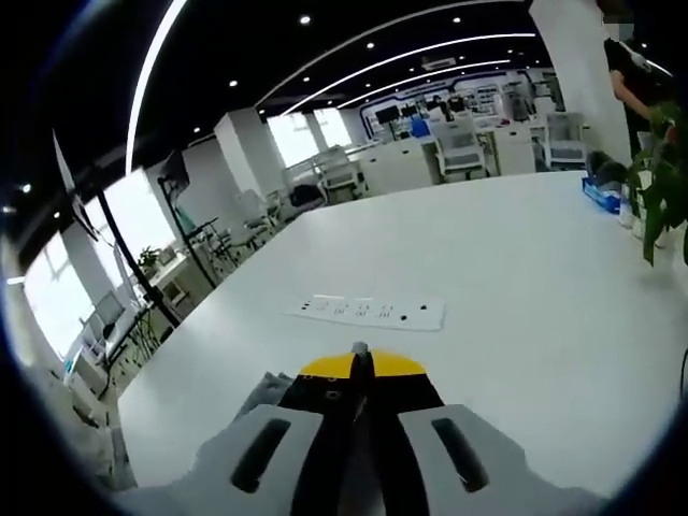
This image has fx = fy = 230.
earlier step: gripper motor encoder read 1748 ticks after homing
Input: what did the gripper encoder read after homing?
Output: 1748 ticks
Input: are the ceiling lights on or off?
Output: they're on
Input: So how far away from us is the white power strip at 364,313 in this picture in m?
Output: 0.36
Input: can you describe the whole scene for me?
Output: it's a wide, tilted view of an open office with a big white table in front and the gripper at the bottom edge. there are desks and chairs further back, bright windows on the left, and a dark ceiling with long curved lights. a person in dark clothes is standing at the right, near some green leaves.
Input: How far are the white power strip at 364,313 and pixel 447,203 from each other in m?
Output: 0.42
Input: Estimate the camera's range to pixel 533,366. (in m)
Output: 0.17
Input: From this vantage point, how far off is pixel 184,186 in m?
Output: 1.38
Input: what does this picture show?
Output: a gripper's view over a large white table in an office, with chairs, desks and a person in the background.
